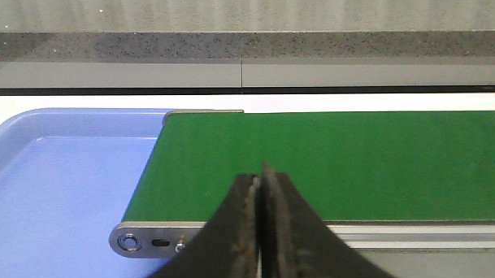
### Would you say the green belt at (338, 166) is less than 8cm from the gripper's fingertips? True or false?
false

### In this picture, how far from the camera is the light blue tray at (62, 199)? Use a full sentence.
The z-distance from the camera to the light blue tray at (62, 199) is 38.0cm.

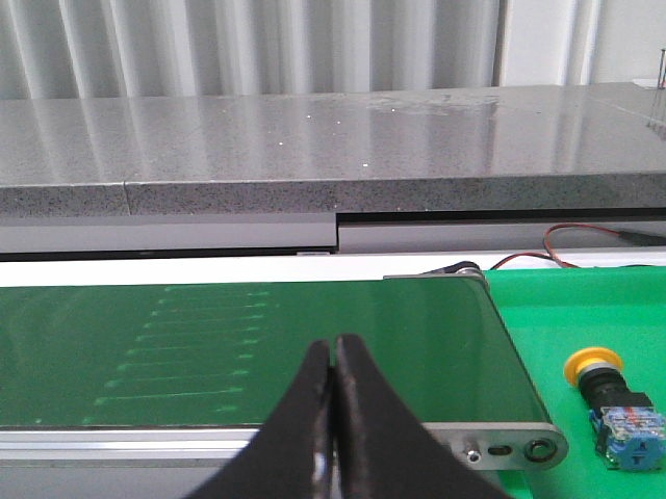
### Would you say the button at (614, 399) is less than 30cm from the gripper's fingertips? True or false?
true

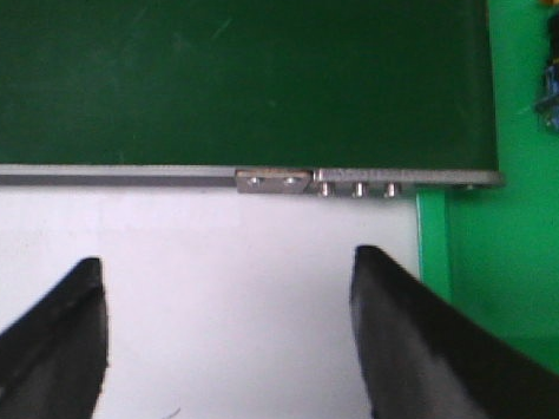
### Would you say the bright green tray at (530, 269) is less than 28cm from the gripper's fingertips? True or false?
true

